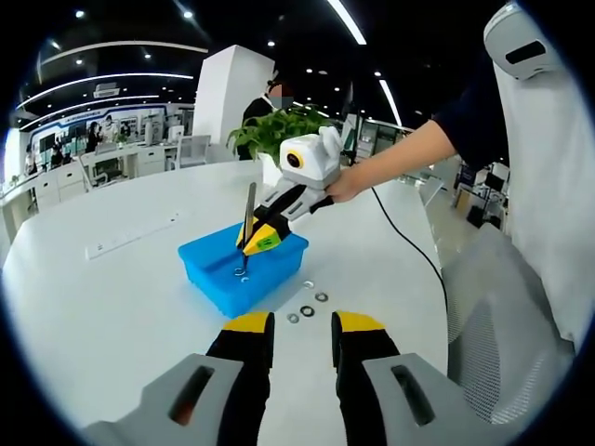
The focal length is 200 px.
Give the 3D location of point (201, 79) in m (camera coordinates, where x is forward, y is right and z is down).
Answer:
(2.609, -1.899, -2.737)

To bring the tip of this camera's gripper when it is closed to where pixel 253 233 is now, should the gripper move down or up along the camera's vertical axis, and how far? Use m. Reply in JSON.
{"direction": "up", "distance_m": 0.045}

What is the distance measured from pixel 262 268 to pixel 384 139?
5855mm

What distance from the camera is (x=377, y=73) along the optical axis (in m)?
2.89

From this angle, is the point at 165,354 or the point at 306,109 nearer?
the point at 165,354

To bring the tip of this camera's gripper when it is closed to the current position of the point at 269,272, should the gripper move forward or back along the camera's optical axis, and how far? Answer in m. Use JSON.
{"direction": "forward", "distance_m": 0.125}

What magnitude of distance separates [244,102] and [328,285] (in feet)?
11.46

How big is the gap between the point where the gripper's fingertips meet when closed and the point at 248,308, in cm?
13.9

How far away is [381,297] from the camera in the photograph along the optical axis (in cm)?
27.8

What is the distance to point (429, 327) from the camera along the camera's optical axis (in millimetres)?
217

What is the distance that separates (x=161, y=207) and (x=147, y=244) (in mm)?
196

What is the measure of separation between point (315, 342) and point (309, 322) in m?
0.03

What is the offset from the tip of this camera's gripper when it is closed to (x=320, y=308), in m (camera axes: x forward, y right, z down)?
(0.134, 0.022, 0.056)

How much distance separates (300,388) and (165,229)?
0.39 m

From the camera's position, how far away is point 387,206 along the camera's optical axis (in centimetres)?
75.3

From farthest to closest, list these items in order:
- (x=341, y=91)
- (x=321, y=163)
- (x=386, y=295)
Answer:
1. (x=341, y=91)
2. (x=386, y=295)
3. (x=321, y=163)

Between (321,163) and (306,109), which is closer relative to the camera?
(321,163)

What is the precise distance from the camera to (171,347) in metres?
0.15

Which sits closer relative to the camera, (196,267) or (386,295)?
(196,267)

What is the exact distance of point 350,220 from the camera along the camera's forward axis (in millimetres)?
553

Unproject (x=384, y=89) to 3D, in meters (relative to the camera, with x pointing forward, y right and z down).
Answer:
(3.417, 1.891, -3.054)

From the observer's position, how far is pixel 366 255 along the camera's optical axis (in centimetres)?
38.9

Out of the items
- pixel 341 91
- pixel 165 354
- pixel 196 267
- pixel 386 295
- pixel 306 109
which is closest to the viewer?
pixel 165 354

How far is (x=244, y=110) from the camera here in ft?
9.45

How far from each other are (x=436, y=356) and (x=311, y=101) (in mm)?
5901

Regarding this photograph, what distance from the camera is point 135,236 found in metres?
0.30

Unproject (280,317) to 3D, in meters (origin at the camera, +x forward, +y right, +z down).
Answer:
(0.226, -0.026, 0.118)
